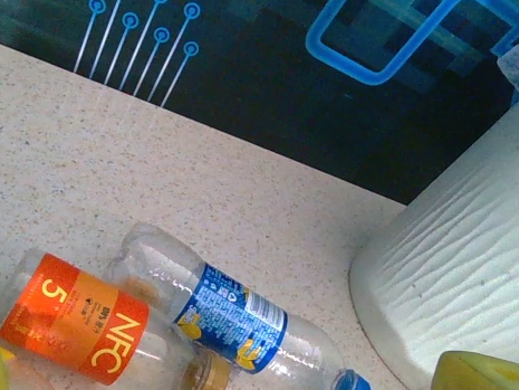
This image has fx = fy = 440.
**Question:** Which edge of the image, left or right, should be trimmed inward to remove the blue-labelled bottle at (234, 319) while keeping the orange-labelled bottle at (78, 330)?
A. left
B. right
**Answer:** B.

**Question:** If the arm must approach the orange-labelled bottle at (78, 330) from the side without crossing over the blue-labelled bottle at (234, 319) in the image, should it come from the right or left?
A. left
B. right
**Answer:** A.

